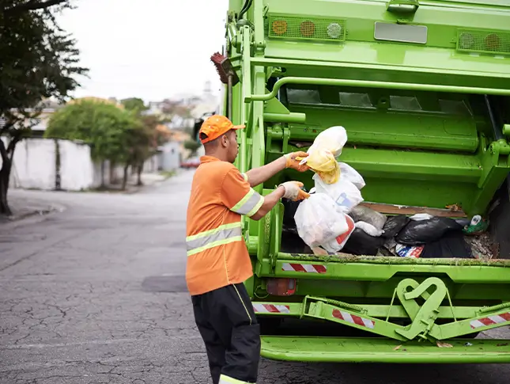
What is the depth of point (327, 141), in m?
3.961
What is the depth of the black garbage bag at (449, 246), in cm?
454.7
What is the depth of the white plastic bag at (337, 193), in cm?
395.5
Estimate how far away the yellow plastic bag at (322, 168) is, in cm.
387.4
